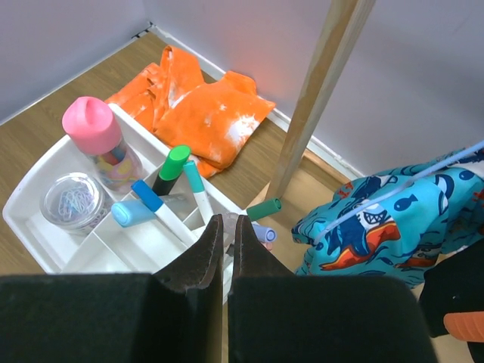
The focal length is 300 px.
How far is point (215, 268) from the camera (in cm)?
8.3
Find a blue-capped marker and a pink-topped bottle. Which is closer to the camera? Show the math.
Blue-capped marker: pixel (190, 169), depth ≈ 27.5 cm
Pink-topped bottle: pixel (89, 122), depth ≈ 24.6 cm
Compare the depths: 24.6 < 27.5
Closer to the camera: pink-topped bottle
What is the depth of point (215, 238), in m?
0.11
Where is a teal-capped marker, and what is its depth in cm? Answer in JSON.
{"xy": [269, 207], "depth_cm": 24.8}
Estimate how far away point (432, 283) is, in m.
0.26
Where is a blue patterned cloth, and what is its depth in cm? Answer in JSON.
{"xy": [395, 238], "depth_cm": 23.7}
